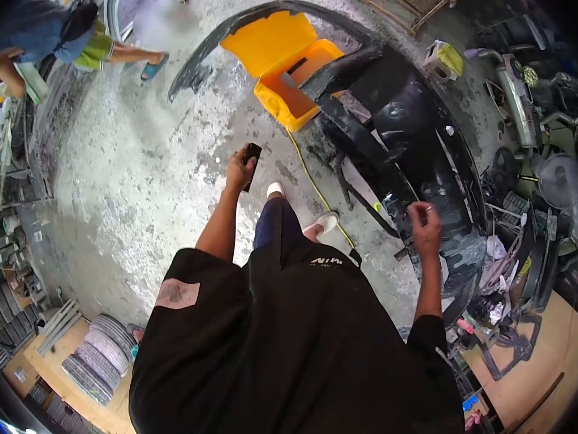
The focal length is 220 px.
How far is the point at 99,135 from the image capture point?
1286 millimetres

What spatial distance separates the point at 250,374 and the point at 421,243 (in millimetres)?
412

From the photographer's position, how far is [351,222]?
4.655 feet

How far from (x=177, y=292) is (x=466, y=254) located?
883 millimetres

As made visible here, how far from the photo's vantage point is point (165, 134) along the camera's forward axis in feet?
4.242

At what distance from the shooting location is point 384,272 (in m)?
1.499

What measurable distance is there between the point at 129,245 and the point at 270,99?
5.494ft

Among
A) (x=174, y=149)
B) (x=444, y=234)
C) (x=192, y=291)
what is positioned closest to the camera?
(x=192, y=291)

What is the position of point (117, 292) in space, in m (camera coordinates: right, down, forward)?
(-1.843, 0.802, 1.758)

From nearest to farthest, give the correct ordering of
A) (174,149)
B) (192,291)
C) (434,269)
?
(192,291)
(434,269)
(174,149)

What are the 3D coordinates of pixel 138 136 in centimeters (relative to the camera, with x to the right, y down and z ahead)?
(-110.6, -61.6, 129.3)

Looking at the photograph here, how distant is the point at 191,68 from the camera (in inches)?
23.34

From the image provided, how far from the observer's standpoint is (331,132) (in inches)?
22.51

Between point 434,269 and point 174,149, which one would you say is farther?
point 174,149

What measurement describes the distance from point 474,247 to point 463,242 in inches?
4.57

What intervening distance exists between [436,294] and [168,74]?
1829mm

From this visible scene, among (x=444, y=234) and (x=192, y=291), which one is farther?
(x=444, y=234)

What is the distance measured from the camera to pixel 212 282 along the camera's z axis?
317 mm

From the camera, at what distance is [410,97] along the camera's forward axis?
1.504 ft

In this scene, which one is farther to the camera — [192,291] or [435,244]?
[435,244]

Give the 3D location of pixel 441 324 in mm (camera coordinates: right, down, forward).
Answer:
(328, 222, 347)

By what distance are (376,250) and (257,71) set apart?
1304 millimetres

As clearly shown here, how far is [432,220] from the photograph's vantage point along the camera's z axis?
0.412 metres
